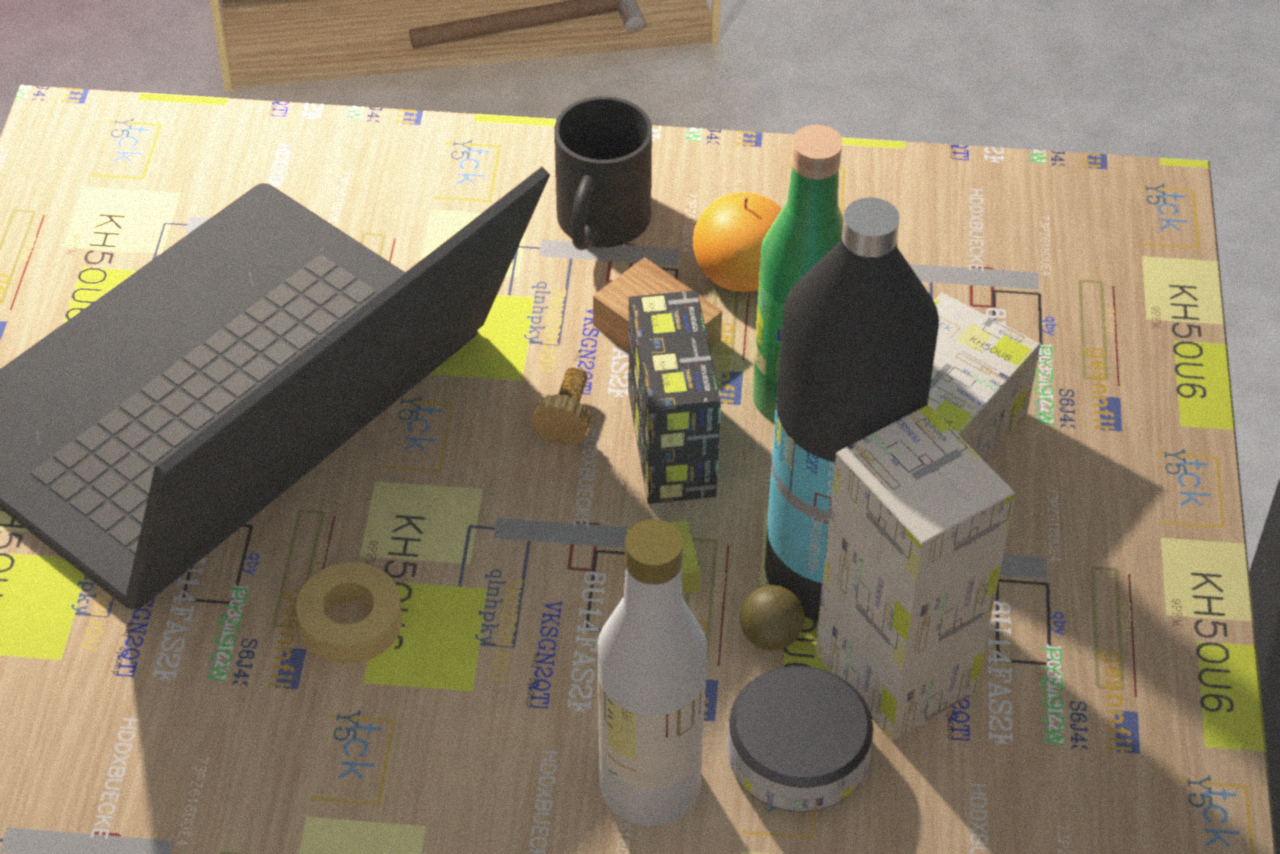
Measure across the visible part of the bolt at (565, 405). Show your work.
Real size ≈ 5.4 cm
Opposite edges: (554, 441), (578, 367)
Size in the image = √((578 - 554)² + (441 - 367)²) = 78 px
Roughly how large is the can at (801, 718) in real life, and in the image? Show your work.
Real size ≈ 8.7 cm
Opposite edges: (790, 810), (808, 667)
Size in the image = √((808 - 790)² + (810 - 667)²) = 144 px
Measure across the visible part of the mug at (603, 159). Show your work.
Real size ≈ 10.6 cm
Opposite edges: (603, 96), (603, 246)
Size in the image = 246 - 96 = 150 px
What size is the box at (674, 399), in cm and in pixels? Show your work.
Real size ≈ 13.4 cm
Opposite edges: (664, 293), (684, 499)
Size in the image = √((684 - 664)² + (499 - 293)²) = 207 px
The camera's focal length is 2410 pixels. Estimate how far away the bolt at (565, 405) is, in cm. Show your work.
Depth = focal length · real size / size in the image = 2410 · 5.4 / 78 = 166.8 cm
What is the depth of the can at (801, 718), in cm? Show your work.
Depth = focal length · real size / size in the image = 2410 · 8.7 / 144 = 145.6 cm
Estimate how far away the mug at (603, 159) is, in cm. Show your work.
Depth = focal length · real size / size in the image = 2410 · 10.6 / 150 = 170.3 cm
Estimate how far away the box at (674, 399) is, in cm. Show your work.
Depth = focal length · real size / size in the image = 2410 · 13.4 / 207 = 156.0 cm
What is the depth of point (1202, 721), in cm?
146.0
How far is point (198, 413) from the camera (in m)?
1.600
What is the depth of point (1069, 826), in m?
1.412
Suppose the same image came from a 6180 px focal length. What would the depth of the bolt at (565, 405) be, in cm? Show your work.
Depth = focal length · real size / size in the image = 6180 · 5.4 / 78 = 427.8 cm
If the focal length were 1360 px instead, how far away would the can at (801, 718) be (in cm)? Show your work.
Depth = focal length · real size / size in the image = 1360 · 8.7 / 144 = 82.2 cm
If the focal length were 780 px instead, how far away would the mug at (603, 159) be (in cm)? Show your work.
Depth = focal length · real size / size in the image = 780 · 10.6 / 150 = 55.1 cm
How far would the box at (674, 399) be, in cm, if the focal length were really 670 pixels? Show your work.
Depth = focal length · real size / size in the image = 670 · 13.4 / 207 = 43.4 cm
